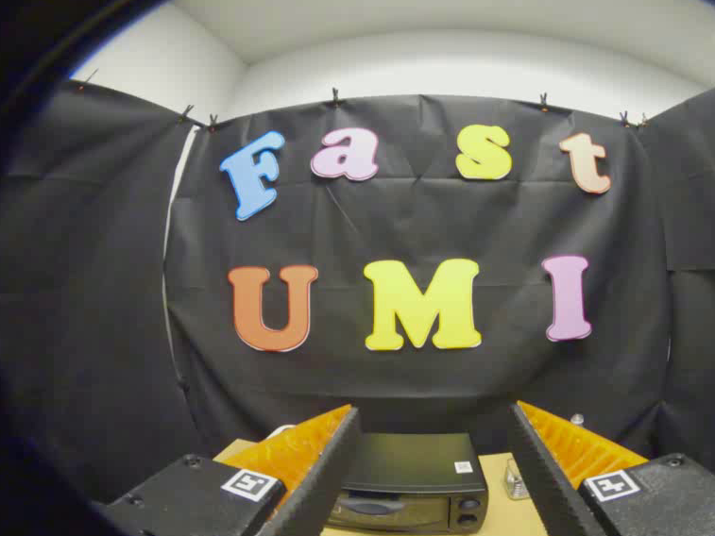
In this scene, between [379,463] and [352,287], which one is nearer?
[379,463]

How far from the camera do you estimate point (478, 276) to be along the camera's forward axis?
0.868 m

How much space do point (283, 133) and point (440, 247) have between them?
78.9cm

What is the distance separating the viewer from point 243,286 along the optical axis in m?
0.978

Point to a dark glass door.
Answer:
[417, 511]

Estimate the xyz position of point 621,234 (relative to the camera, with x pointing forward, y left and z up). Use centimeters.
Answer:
(73.7, -86.9, 15.9)

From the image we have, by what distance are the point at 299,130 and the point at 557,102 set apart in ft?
3.462

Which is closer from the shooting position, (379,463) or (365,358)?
(379,463)

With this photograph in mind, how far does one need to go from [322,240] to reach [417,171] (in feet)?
1.309

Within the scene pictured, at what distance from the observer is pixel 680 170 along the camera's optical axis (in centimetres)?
55.1

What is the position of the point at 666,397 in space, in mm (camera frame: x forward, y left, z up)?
(537, -1047, -525)

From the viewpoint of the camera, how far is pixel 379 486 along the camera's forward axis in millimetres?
385

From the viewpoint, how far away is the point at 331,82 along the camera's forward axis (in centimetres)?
107.4

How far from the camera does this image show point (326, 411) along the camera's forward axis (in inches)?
33.45

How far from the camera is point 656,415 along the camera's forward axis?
1.804 feet

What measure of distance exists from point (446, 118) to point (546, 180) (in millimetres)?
447

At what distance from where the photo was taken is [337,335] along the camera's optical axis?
35.60 inches

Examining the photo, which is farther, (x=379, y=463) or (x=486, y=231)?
(x=486, y=231)
